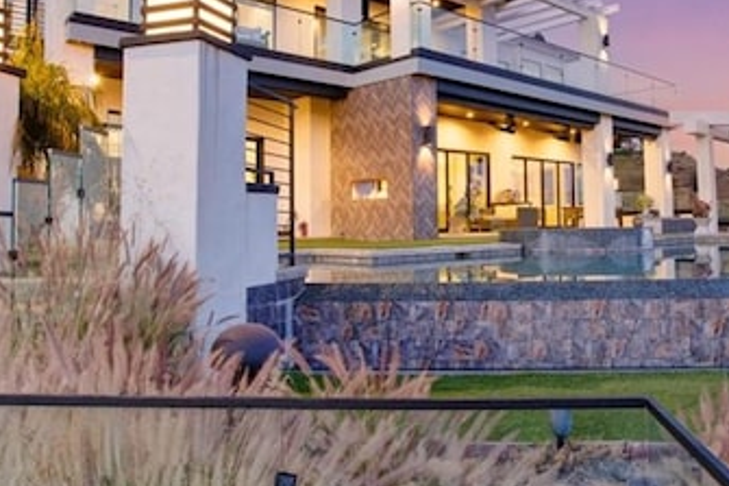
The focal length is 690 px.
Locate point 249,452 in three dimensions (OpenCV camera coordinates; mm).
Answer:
(-291, 533, 1850)

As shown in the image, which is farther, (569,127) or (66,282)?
(569,127)

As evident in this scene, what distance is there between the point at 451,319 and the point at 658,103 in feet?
58.6

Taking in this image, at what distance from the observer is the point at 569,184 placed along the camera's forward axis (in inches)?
914

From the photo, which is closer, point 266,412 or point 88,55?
point 266,412

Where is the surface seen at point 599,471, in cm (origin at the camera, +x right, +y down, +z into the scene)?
(67, 64, 196)

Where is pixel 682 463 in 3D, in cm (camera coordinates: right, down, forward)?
(69, 47, 148)

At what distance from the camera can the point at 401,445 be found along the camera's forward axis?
1906 millimetres

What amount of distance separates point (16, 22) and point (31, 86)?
6.37 meters

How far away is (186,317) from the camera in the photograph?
3.38 meters

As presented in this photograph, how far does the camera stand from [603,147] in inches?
783

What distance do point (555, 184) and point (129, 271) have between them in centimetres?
2082

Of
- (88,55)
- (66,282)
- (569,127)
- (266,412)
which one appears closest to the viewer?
(266,412)

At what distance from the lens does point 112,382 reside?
7.45ft

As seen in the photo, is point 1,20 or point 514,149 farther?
point 514,149

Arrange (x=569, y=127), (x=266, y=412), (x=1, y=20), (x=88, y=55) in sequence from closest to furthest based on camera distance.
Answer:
(x=266, y=412)
(x=1, y=20)
(x=88, y=55)
(x=569, y=127)

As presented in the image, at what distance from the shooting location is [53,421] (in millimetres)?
1916

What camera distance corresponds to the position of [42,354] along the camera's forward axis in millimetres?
2712

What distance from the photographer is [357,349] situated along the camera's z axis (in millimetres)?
6599

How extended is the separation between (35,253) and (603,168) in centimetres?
1870

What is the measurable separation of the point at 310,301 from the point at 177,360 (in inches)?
141

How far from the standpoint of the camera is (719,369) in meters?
5.88

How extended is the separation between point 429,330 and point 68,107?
4391mm
